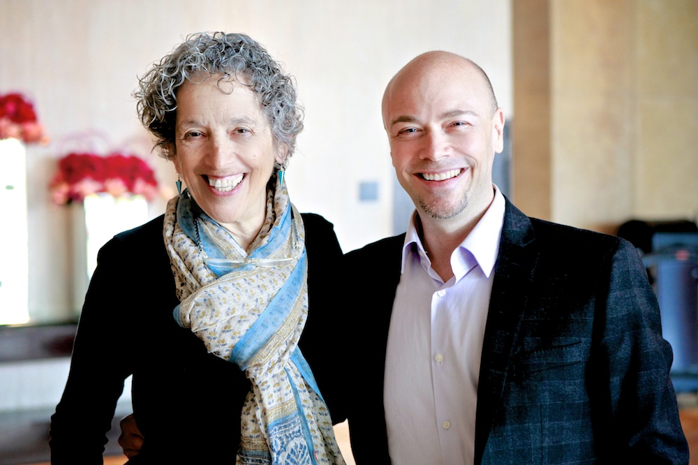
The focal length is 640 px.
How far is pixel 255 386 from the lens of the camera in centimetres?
150

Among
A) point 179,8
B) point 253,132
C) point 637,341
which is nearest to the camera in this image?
point 637,341

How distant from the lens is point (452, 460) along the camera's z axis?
1.40 m

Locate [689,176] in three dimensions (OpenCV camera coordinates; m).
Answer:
(2.82, -0.46, 5.34)

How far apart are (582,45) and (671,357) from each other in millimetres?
3802

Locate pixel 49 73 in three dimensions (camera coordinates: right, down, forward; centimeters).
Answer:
(-194, -103, 418)

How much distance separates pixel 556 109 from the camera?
4.59 metres

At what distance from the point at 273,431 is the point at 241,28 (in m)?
3.87

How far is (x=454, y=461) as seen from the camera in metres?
1.40

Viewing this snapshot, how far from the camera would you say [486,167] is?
60.2 inches

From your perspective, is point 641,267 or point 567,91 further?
point 567,91

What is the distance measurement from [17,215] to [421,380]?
352 cm

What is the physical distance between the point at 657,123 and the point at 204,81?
4648 mm

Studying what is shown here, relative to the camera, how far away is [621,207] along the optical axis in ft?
15.9

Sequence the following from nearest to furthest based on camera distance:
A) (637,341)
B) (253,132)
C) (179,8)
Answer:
(637,341) < (253,132) < (179,8)

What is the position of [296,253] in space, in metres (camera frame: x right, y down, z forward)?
(-0.13, 0.05, 1.64)

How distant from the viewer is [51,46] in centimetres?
416

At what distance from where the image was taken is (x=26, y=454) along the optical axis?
10.7 feet

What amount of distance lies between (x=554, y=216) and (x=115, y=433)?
3227mm

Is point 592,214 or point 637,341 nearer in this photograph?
point 637,341

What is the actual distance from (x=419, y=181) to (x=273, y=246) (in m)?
0.40

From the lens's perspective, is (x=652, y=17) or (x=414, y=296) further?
(x=652, y=17)

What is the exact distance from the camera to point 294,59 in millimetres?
4832
